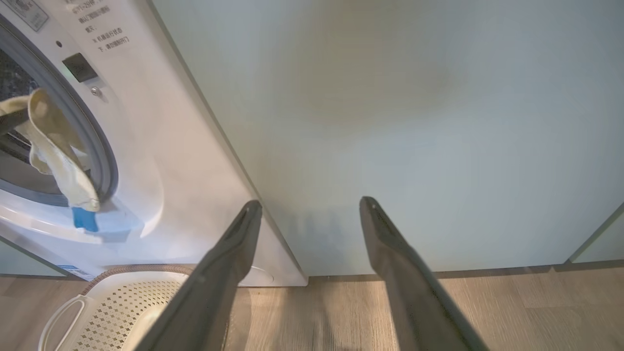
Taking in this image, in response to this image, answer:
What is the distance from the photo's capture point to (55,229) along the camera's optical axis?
40.7cm

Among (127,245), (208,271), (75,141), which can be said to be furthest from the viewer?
(127,245)

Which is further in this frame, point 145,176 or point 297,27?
point 145,176

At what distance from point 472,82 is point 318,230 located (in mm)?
239

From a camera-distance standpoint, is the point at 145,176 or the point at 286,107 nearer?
the point at 286,107

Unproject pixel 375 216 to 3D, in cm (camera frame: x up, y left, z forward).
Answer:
(-1.5, -2.4, 9.0)

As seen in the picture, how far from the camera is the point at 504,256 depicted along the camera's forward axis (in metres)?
0.350

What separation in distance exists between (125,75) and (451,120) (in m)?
0.270

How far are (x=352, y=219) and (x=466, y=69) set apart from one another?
0.198 meters

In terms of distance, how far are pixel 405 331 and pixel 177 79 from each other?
218mm

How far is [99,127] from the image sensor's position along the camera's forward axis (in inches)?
9.88

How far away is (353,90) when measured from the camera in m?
0.184

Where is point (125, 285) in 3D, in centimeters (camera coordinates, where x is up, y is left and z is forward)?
(-23.3, 40.3, 49.4)

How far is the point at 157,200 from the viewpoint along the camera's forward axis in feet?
1.045

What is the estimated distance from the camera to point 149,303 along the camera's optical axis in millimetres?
539

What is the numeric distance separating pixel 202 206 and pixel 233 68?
0.193 metres

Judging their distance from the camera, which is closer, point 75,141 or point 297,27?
point 297,27

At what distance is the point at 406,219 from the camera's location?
29.8 cm

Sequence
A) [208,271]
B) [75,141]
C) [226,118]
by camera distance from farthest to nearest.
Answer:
[75,141] > [226,118] > [208,271]

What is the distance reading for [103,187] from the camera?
1.062ft

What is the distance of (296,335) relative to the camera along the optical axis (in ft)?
1.471

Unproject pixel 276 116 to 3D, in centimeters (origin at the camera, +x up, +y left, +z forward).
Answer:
(5.2, 3.1, 20.4)

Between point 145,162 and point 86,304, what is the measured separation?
40.9cm
